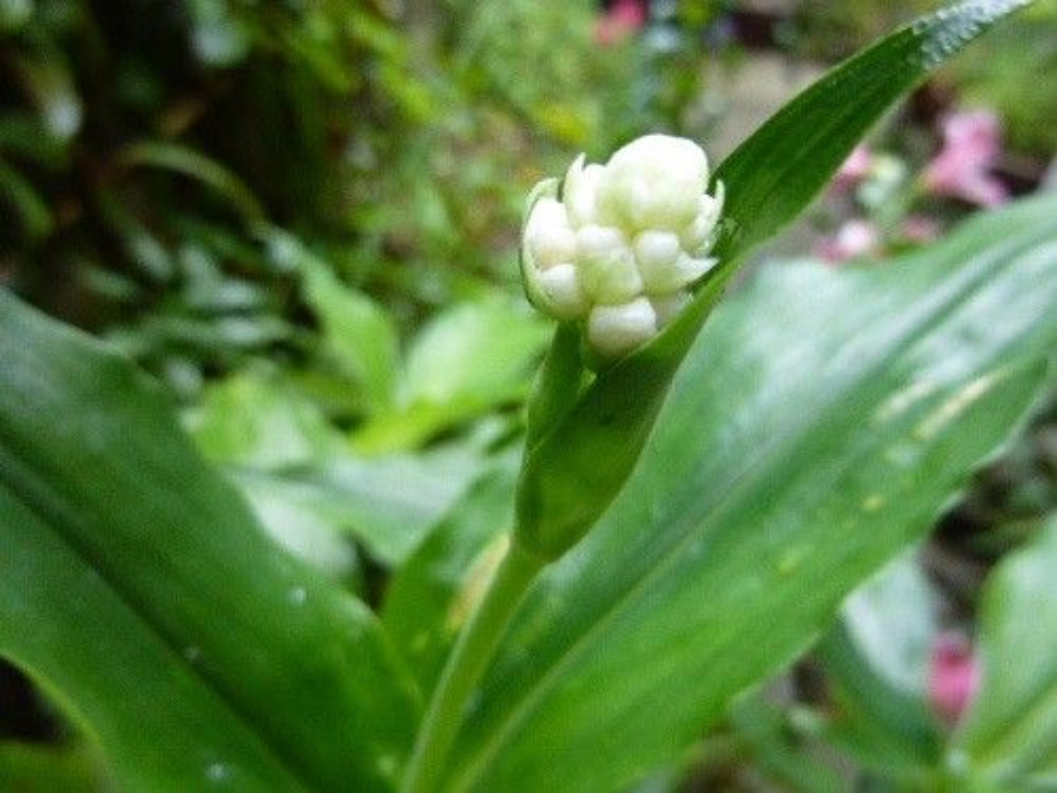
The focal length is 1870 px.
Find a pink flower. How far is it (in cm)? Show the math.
Position in the image: (969, 159)
Opposite edges: (965, 199), (971, 113)
Span in the image = sqrt((971 - 965)**2 + (199 - 113)**2) = 86 px
True span ~ 4.0 cm
Depth = focal length * true span / span in the image = 1870 * 4.0 / 86 = 87.0 cm
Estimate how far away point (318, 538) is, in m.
0.631
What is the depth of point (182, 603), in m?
0.415
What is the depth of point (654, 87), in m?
1.145
